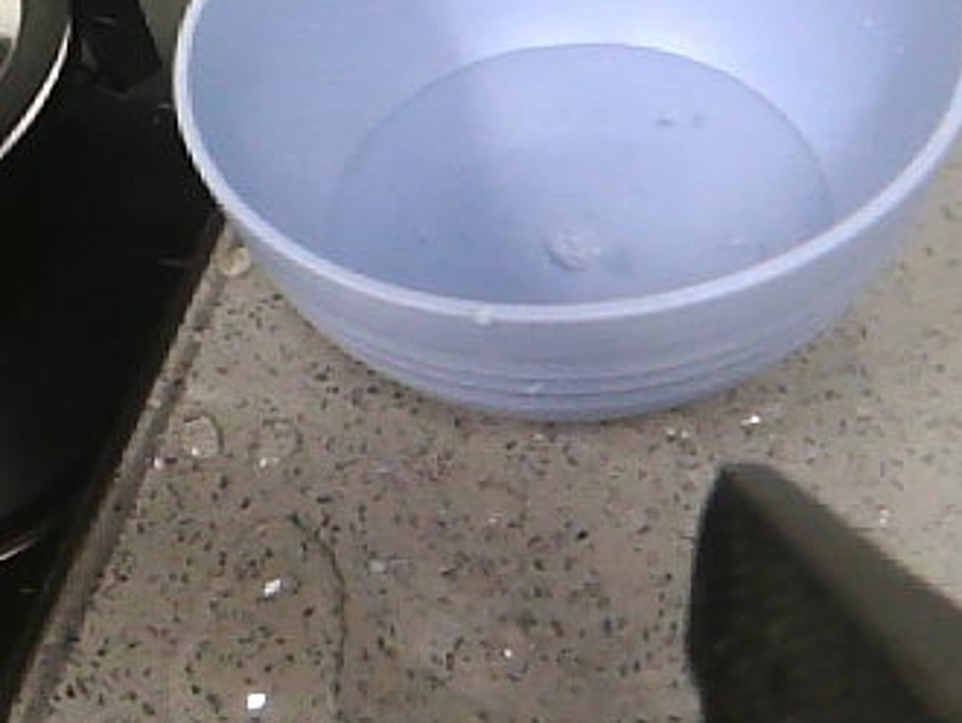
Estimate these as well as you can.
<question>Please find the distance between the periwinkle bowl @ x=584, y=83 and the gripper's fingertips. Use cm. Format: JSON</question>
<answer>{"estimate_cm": 23.3}</answer>
